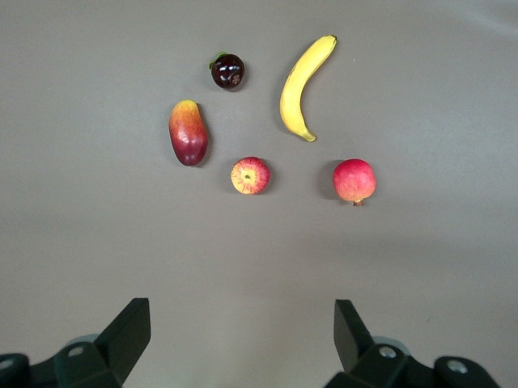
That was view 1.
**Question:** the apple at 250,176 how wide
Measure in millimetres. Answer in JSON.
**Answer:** {"value_mm": 70}

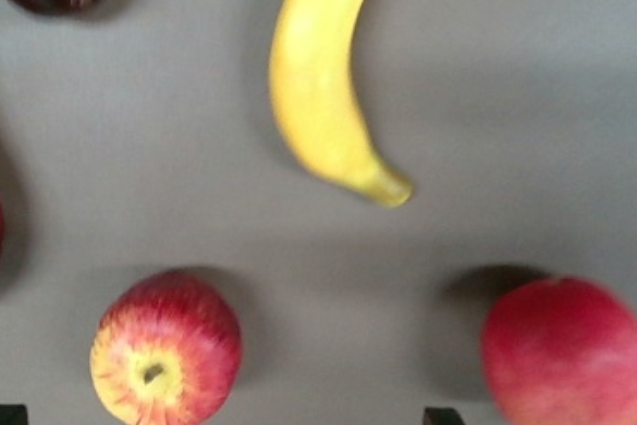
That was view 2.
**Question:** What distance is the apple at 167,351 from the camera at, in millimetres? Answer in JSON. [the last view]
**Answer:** {"value_mm": 300}

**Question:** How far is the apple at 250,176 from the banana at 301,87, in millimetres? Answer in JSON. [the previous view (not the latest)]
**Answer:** {"value_mm": 187}

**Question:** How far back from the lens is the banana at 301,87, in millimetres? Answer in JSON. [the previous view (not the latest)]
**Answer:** {"value_mm": 569}

